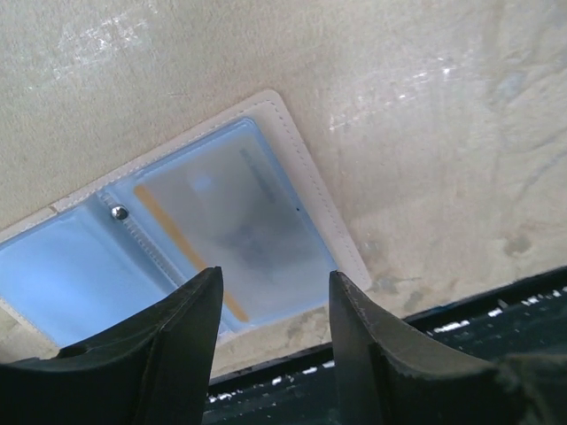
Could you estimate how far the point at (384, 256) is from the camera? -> Approx. 18.1 cm
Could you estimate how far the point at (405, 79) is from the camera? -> Approx. 14.0 cm
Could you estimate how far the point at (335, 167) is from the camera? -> Approx. 15.6 cm
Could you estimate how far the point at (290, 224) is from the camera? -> Approx. 16.7 cm
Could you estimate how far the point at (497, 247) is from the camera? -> Approx. 18.2 cm
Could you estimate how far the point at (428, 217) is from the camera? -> Approx. 17.1 cm
